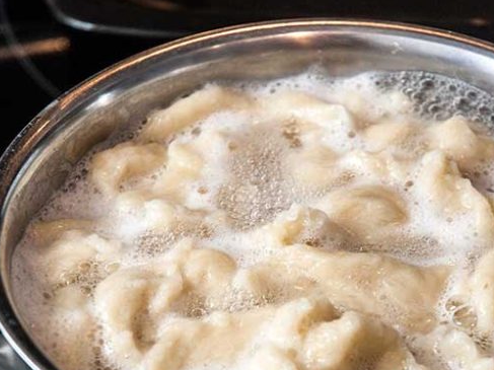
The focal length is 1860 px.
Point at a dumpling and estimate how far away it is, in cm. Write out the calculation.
Pixel: (364, 283)
Edge pixels: (265, 262), (435, 299)
Size in pixels = sqrt((435 - 265)^2 + (299 - 262)^2) = 174 px
Actual size ≈ 4.6 cm
Depth = focal length * actual size / size in pixels = 1860 * 4.6 / 174 = 49.2 cm
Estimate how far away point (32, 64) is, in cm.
65.0
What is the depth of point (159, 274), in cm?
49.3
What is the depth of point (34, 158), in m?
0.50
